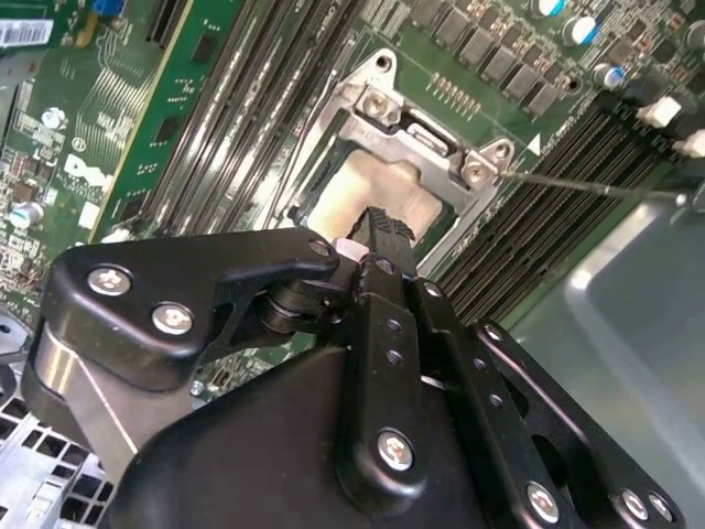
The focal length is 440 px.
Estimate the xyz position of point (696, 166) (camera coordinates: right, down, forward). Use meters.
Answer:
(0.133, -0.037, 0.166)

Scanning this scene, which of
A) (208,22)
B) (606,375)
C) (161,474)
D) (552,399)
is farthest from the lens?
(606,375)

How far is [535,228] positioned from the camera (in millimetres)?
182

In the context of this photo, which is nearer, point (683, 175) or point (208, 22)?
point (208, 22)

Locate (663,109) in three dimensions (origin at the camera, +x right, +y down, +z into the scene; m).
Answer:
(0.104, -0.051, 0.143)

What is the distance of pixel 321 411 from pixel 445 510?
24 millimetres

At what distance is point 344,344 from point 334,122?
0.097m

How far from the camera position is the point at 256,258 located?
9.5 centimetres

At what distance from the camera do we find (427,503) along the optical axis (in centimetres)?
6.4

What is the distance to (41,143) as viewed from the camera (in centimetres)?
16.8

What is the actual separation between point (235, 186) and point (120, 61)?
5.8cm

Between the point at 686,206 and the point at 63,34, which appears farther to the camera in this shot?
the point at 686,206

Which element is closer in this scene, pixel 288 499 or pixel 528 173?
pixel 288 499

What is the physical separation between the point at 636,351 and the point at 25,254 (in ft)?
0.823

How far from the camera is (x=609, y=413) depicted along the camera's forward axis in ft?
0.487

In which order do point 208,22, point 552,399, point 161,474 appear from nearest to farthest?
point 161,474, point 552,399, point 208,22

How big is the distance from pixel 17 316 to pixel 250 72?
6.56 inches

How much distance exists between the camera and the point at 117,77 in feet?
0.511

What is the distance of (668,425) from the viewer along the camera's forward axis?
5.18 inches

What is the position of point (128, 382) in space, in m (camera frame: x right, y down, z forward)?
(-0.034, 0.018, 0.066)

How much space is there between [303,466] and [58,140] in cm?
16.8

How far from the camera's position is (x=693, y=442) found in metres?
0.124

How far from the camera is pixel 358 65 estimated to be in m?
0.153
